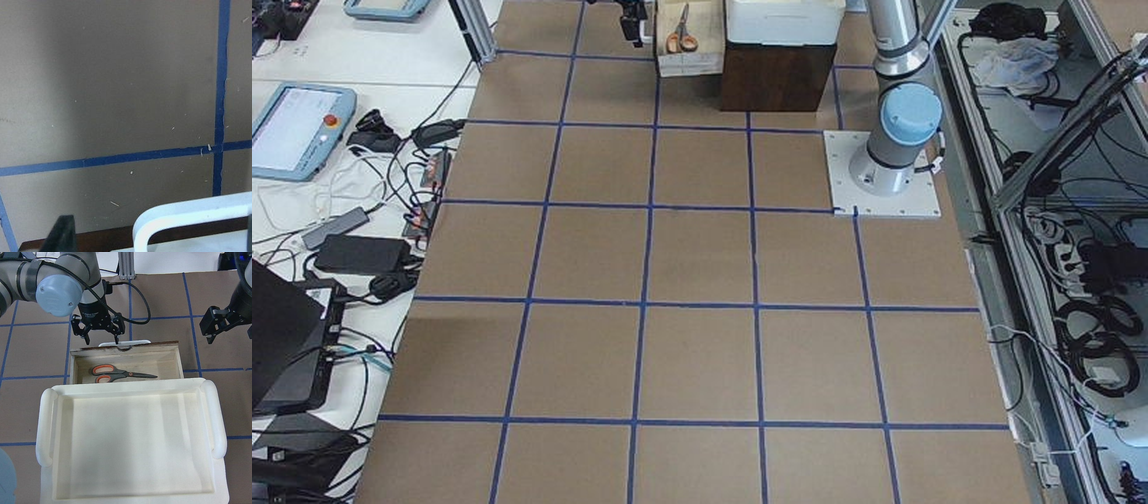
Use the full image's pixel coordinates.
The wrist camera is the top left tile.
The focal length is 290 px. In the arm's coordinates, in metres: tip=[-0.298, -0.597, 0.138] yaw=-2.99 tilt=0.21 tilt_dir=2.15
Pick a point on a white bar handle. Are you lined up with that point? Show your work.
White bar handle: pixel (234, 206)
Spot straight below the gripper: (161, 217)
Gap right in the picture: about 0.040 m
Gap up in the picture: about 0.007 m
Picture right, in the arm's axes = (cos(yaw), sin(yaw)) = (cos(-2.99), sin(-2.99)) = (-0.989, -0.151)
Picture up, in the arm's axes = (-sin(yaw), cos(yaw)) = (0.151, -0.989)
Move = gap right * picture right + gap up * picture up = 0.040 * (-0.989, -0.151) + 0.007 * (0.151, -0.989) = (-0.039, -0.013) m
New position = tip + move = (-0.298, -0.597) + (-0.039, -0.013) = (-0.337, -0.610) m
Distance to move = sqrt((-0.039)^2 + (-0.013)^2) = 0.041 m
Lined up (within 0.02 m)? 0.041 >= 0.02, so no
